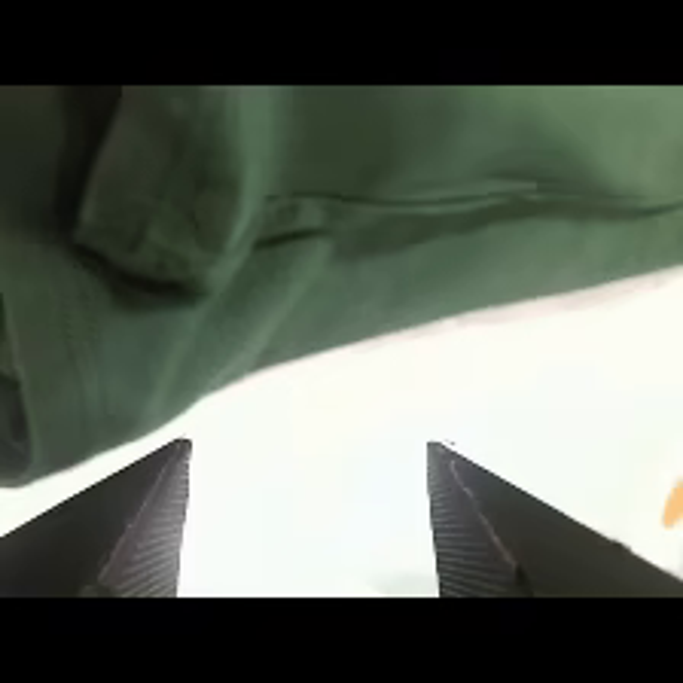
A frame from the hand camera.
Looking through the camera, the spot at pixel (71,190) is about 18.0 cm away.
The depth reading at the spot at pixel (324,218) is 22.9 cm.
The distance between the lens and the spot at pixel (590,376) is 37.2 cm.
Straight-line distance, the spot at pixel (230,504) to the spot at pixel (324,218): 9.9 cm.
